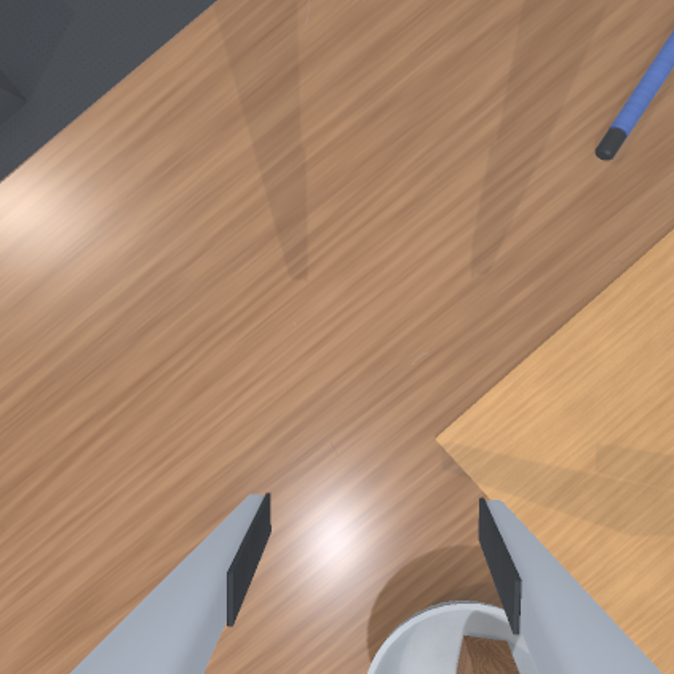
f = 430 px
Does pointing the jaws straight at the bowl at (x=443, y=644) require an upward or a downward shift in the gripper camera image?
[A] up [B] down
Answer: B
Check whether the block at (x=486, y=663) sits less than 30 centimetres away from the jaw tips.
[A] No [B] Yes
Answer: B
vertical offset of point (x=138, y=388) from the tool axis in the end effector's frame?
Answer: up 1.8 centimetres
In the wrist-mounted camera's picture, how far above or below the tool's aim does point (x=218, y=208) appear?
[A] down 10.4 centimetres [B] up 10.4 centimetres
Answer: B
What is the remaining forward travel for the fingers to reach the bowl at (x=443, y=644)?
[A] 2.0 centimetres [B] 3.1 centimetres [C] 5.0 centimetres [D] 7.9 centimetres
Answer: D
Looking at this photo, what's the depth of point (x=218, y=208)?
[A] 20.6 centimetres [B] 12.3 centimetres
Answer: A
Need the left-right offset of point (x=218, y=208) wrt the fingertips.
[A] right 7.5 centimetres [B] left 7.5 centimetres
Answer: B
